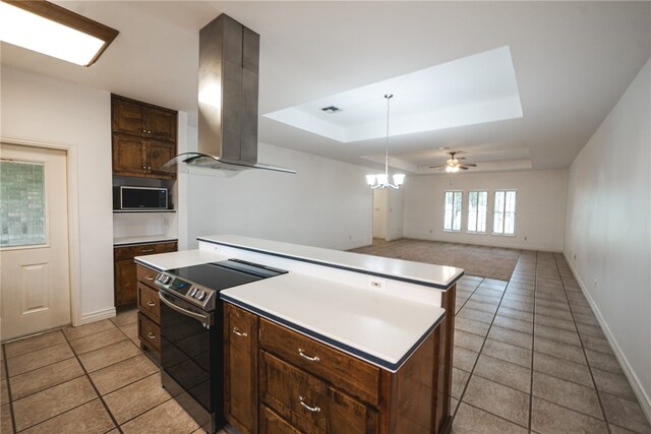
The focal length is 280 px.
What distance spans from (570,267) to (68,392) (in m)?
8.50

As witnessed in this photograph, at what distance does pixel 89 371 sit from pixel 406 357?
2.66 meters

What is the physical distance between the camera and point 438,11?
5.64 feet

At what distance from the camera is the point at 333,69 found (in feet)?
8.23

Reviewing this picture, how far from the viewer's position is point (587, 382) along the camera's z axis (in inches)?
87.8

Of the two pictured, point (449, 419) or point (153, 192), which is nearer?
point (449, 419)

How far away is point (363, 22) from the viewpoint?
1.86 m

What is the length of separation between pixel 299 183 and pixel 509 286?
4.51 meters

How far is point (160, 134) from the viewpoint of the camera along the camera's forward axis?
3.55 m

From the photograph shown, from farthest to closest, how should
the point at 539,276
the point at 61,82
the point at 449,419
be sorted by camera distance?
the point at 539,276
the point at 61,82
the point at 449,419

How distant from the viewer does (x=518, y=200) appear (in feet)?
29.1

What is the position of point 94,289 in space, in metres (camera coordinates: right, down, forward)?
(-2.62, 0.82, 3.13)

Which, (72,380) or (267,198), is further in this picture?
(267,198)

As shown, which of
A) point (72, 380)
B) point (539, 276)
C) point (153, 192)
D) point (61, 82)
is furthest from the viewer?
point (539, 276)

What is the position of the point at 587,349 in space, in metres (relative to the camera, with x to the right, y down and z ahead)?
(2.61, 1.32, 2.75)

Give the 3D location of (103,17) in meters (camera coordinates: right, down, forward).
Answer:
(-1.49, -1.34, 1.85)

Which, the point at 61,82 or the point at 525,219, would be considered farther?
the point at 525,219

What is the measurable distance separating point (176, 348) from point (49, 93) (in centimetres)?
288

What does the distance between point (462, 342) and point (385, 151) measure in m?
4.33

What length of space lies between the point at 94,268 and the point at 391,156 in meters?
6.64

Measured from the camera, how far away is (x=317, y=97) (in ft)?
10.3

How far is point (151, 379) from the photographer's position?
7.18 feet

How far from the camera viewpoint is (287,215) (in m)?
6.01
